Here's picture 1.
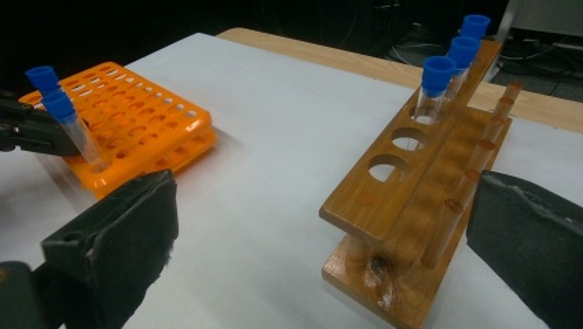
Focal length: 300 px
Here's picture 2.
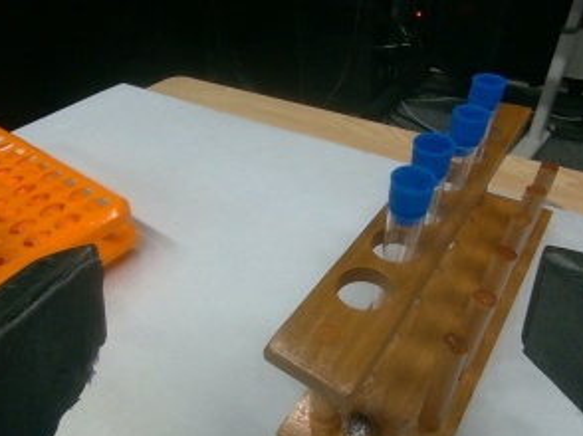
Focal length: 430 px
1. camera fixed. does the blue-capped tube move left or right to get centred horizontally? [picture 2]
left
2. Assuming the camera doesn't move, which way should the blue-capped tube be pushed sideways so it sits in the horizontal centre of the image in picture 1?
right
